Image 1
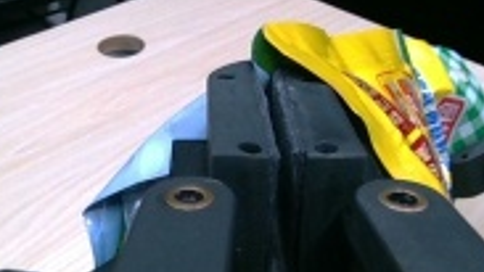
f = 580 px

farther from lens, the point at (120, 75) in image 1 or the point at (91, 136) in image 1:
the point at (120, 75) in image 1
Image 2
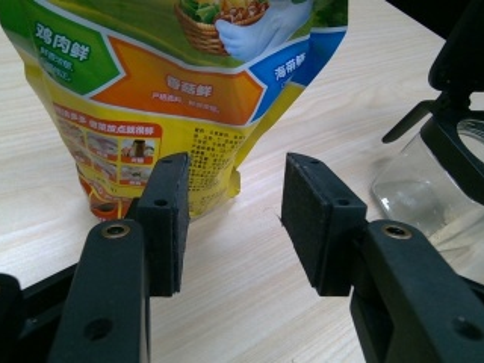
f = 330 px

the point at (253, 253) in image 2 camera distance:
22.5cm
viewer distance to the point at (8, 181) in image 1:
43.0cm
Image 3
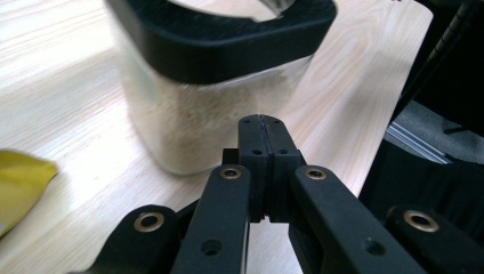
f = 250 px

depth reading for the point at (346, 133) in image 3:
17.4cm
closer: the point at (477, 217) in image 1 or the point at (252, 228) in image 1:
the point at (252, 228) in image 1
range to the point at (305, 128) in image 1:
9.1cm
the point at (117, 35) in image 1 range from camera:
62.0cm
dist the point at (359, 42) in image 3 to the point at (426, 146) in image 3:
108.3cm
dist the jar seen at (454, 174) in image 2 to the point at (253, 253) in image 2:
13.7cm
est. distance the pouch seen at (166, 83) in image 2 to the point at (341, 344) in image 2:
18.0cm
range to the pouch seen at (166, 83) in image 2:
13.0cm
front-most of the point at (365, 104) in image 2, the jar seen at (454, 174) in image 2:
the jar seen at (454, 174) in image 2
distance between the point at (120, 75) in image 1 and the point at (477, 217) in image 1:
34.0cm
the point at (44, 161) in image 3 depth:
11.7cm
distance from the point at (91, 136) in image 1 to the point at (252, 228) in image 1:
41.5cm
